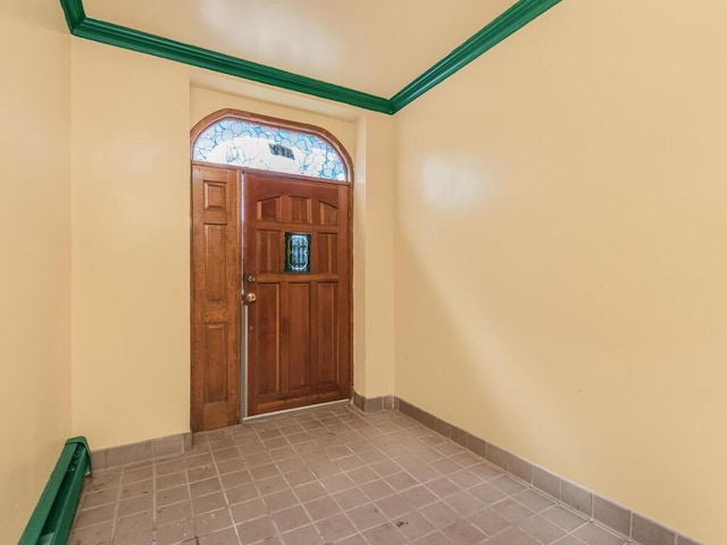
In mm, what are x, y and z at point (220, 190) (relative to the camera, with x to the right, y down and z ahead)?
(-1149, -664, 2900)

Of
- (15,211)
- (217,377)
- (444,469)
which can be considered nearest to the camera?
(15,211)

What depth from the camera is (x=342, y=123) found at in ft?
11.3

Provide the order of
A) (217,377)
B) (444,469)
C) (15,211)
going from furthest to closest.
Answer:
(217,377) > (444,469) > (15,211)

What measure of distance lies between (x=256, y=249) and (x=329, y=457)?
5.62ft

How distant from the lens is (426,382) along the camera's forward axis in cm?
298

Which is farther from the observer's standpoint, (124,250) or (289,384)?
(289,384)

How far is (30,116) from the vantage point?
1623 mm

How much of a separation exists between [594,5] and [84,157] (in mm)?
3068

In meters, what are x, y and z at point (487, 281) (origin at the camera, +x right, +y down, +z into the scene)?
(0.84, 0.06, 2.44)

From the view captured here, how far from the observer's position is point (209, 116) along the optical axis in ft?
9.43

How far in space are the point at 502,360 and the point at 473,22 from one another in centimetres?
218

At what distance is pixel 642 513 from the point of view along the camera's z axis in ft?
5.42

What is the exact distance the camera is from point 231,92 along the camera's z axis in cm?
294

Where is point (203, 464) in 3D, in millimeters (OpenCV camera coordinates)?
(-1050, 1267, 2367)

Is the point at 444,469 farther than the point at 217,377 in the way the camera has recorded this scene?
No

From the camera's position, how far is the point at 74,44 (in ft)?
7.54

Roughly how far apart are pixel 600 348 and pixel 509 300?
0.58 metres

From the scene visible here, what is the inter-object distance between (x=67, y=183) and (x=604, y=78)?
3.08 meters

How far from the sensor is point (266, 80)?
9.39 feet

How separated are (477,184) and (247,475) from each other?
2429mm

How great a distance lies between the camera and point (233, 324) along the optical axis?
293cm

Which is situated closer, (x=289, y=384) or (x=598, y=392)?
(x=598, y=392)
